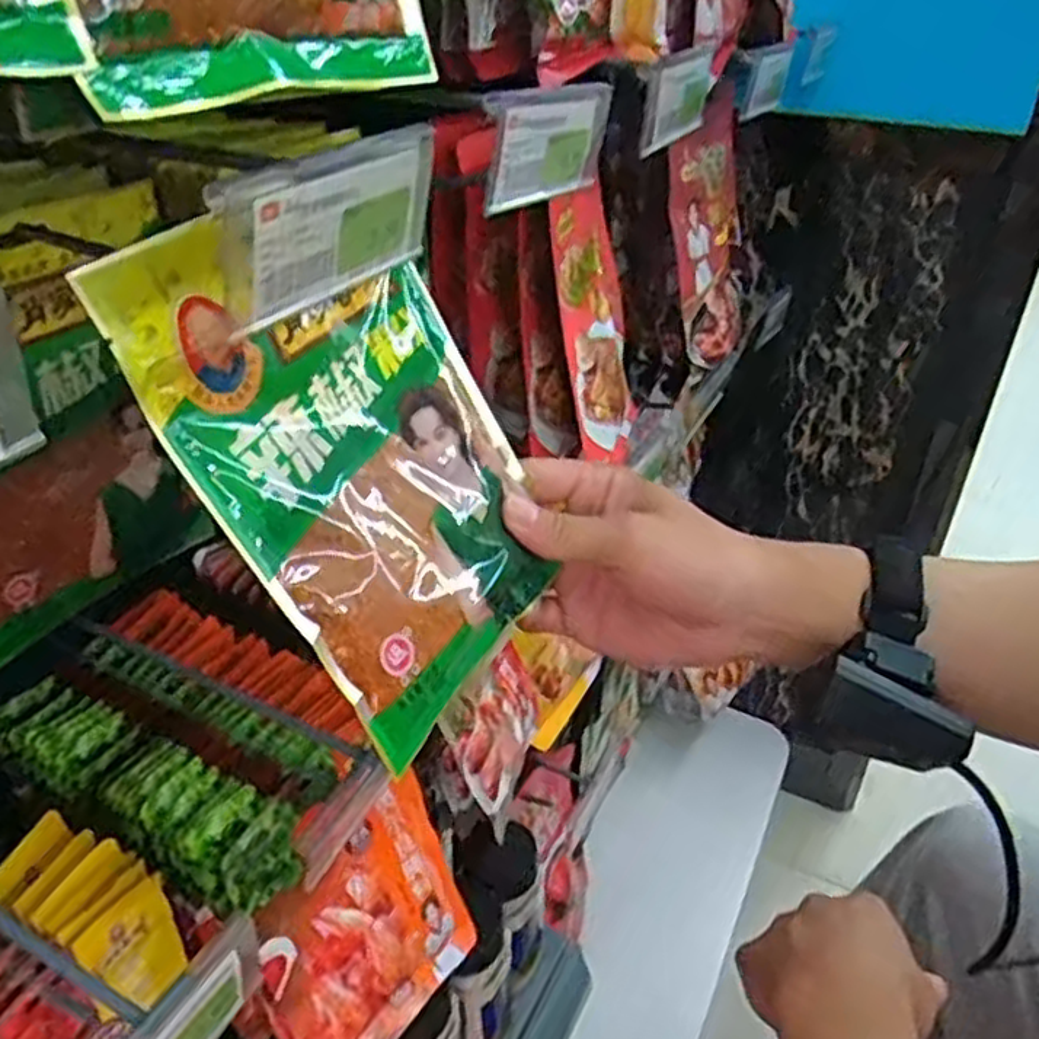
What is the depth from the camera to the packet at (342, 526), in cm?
33.7
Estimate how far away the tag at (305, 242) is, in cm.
28.3
